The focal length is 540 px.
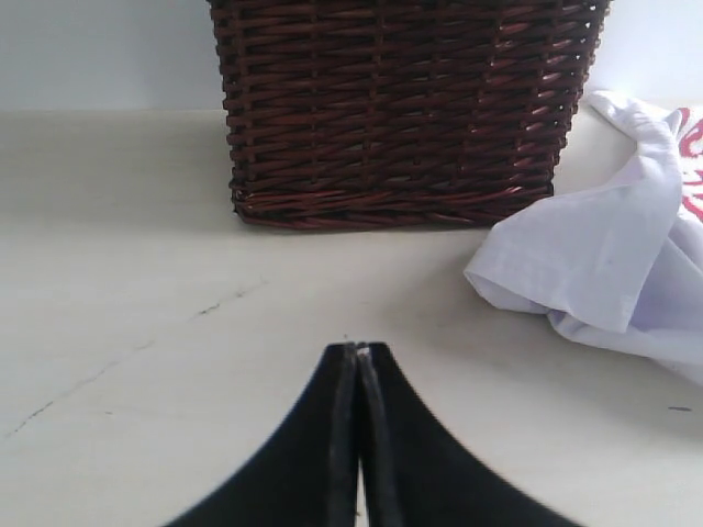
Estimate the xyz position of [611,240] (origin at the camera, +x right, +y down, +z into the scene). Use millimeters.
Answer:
(156, 1, 325)

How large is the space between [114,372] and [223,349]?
0.208 feet

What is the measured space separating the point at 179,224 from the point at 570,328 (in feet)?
1.02

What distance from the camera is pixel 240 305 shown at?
37.8 cm

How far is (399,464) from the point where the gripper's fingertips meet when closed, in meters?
0.05

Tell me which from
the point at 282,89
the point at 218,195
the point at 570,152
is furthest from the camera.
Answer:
the point at 570,152

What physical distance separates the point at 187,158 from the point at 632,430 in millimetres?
446

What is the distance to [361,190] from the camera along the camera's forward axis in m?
0.44

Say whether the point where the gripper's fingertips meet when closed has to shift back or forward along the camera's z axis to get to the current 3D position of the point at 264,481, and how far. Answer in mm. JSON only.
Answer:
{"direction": "back", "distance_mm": 52}

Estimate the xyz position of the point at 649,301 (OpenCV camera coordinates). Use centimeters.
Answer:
(17.6, 3.7, 32.1)

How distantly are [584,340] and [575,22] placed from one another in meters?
0.22

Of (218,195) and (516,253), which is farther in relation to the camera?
(218,195)

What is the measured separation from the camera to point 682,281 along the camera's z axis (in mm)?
301

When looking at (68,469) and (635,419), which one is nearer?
(68,469)

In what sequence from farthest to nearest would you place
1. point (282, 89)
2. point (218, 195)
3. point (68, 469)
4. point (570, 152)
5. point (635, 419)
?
1. point (570, 152)
2. point (218, 195)
3. point (282, 89)
4. point (635, 419)
5. point (68, 469)

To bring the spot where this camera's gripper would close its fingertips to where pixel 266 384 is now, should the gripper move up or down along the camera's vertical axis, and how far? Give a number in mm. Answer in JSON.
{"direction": "down", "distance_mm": 55}

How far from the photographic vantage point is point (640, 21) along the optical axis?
70.5 centimetres

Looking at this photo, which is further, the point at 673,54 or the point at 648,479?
the point at 673,54

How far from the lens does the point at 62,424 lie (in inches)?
11.60

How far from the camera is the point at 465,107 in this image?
1.338 ft

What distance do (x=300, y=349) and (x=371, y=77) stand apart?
0.19 m

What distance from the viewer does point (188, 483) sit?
0.27 meters

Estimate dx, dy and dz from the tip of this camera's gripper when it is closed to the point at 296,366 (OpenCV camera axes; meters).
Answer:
(-0.035, 0.047, 0.217)

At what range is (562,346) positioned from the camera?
1.193 ft

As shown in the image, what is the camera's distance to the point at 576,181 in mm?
556

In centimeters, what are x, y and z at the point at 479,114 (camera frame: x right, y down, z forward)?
(9.9, -9.5, 41.4)

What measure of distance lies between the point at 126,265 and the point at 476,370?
0.862 feet
